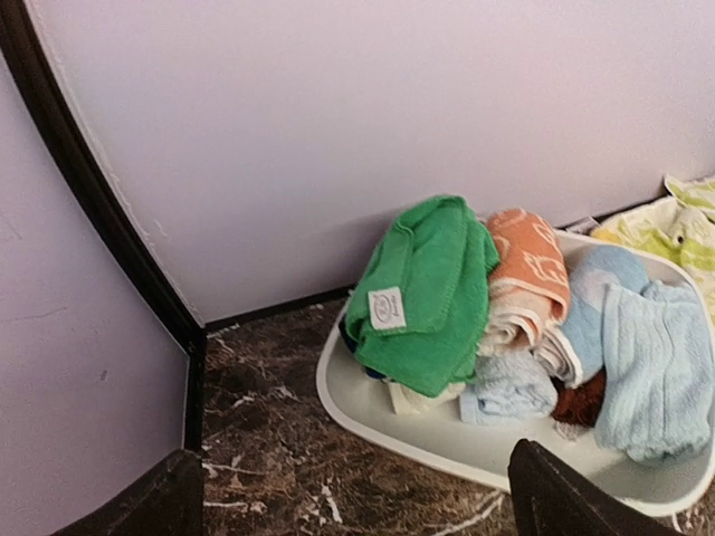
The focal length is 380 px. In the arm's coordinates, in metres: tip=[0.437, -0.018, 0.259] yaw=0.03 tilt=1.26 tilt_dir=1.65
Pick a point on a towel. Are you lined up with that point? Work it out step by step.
Towel: at (530, 281)
Where the gripper would land if lowered straight down: below the picture
Gap right in the picture ≈ 0.121 m
Gap up in the picture ≈ 0.169 m
Picture right, in the arm's axes = (cos(yaw), sin(yaw)) = (cos(0.03), sin(0.03)) = (1.000, 0.030)
Picture up, in the arm's axes = (-sin(yaw), cos(yaw)) = (-0.030, 1.000)
Move = gap right · picture right + gap up · picture up = 0.121 · (1.000, 0.030) + 0.169 · (-0.030, 1.000) = (0.116, 0.173) m
Goal = tip + move = (0.437, -0.018) + (0.116, 0.173) = (0.553, 0.155) m
Length of the move = √(0.116² + 0.173²) = 0.208 m
Lined up (within 0.02 m)? 0.208 ≥ 0.02, so no
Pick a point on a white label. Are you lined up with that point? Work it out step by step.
White label: at (385, 302)
Where the gripper would land if lowered straight down: below the picture
Gap right in the picture ≈ 0.005 m
Gap up in the picture ≈ 0.165 m
Picture right, in the arm's axes = (cos(yaw), sin(yaw)) = (cos(0.03), sin(0.03)) = (1.000, 0.030)
Picture up, in the arm's axes = (-sin(yaw), cos(yaw)) = (-0.030, 1.000)
Move = gap right · picture right + gap up · picture up = 0.005 · (1.000, 0.030) + 0.165 · (-0.030, 1.000) = (0.000, 0.165) m
Goal = tip + move = (0.437, -0.018) + (0.000, 0.165) = (0.437, 0.147) m
Length of the move = √(0.000² + 0.165²) = 0.165 m
Lined up (within 0.02 m)? 0.165 ≥ 0.02, so no
